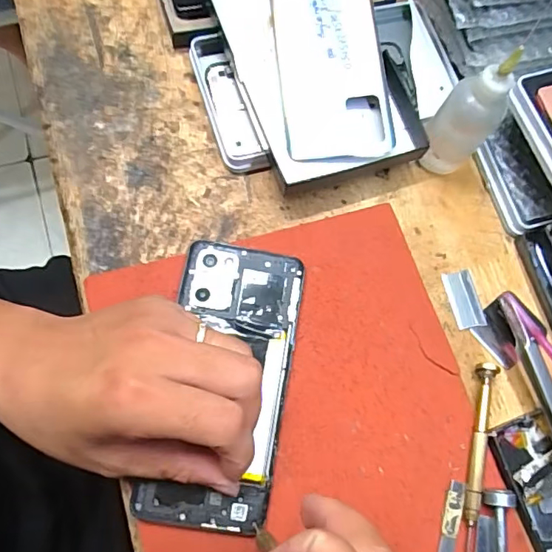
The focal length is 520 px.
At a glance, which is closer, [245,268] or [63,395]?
[63,395]

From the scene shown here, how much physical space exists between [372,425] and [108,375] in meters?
0.156

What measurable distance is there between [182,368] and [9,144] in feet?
3.355

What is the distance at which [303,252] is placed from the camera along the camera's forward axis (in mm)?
331

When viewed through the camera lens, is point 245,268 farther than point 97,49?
No

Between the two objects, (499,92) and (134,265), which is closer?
(499,92)

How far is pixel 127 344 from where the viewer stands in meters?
0.245

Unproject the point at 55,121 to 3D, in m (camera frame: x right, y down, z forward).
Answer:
(-0.144, -0.101, 0.347)

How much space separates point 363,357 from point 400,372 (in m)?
0.024

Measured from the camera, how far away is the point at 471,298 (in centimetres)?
33.8

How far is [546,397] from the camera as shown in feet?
0.985

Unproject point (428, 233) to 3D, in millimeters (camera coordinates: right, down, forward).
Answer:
(105, -29, 351)

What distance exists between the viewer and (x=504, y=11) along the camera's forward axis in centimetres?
32.6

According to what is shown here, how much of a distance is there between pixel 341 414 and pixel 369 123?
19.7 centimetres

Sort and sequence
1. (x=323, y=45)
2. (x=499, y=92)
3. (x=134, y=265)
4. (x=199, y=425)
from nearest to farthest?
1. (x=199, y=425)
2. (x=499, y=92)
3. (x=134, y=265)
4. (x=323, y=45)

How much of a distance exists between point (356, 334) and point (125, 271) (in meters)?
0.147

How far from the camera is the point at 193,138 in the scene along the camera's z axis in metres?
0.357

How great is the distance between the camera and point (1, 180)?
3.478 ft

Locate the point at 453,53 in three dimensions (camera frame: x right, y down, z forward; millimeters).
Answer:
(127, -159, 366)

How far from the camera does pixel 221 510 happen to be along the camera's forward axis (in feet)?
0.907

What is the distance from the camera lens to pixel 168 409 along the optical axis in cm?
22.8

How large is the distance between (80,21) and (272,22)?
13.5cm

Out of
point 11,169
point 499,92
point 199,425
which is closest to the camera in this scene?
point 199,425
